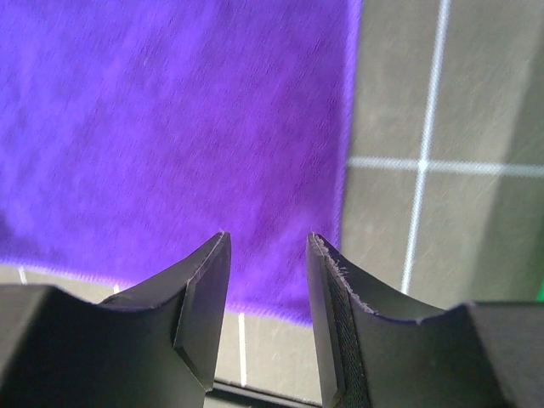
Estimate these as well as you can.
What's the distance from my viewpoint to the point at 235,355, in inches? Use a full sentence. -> The point at 235,355 lies at roughly 9.8 in from the camera.
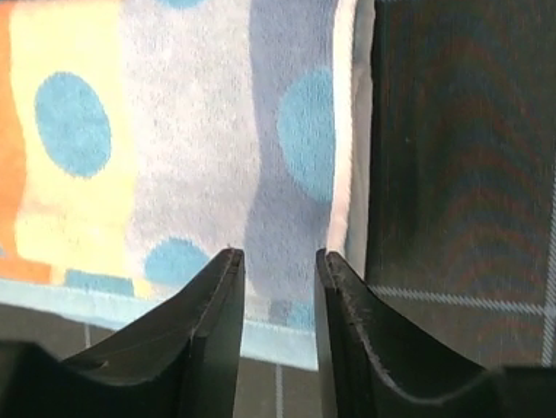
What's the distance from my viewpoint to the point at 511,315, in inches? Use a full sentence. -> The point at 511,315 lies at roughly 7.8 in from the camera.
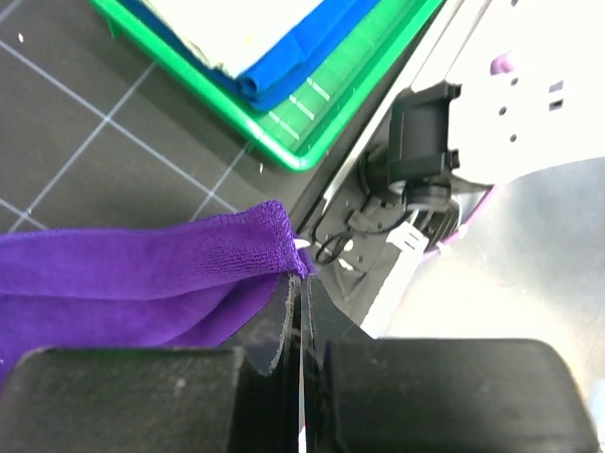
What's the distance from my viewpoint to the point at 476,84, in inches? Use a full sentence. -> The point at 476,84 lies at roughly 9.8 in from the camera.
